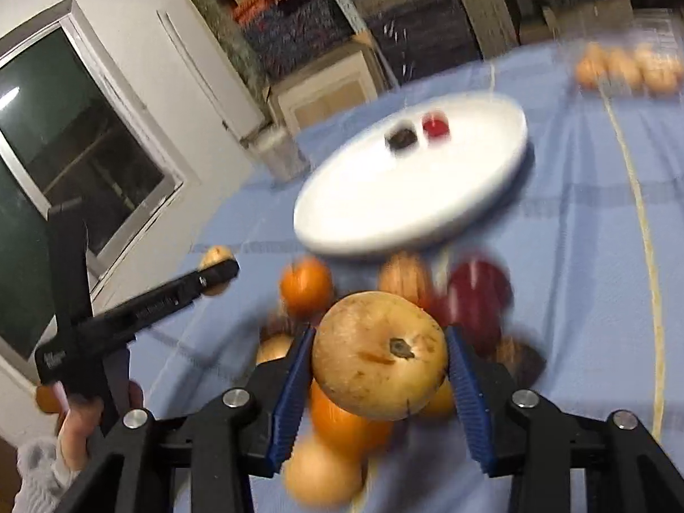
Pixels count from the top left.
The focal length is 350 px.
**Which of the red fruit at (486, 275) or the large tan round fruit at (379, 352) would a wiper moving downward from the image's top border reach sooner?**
The red fruit

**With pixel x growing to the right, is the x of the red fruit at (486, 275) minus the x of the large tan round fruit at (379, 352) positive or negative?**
Positive

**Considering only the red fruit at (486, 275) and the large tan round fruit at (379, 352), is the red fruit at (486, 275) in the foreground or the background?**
The background

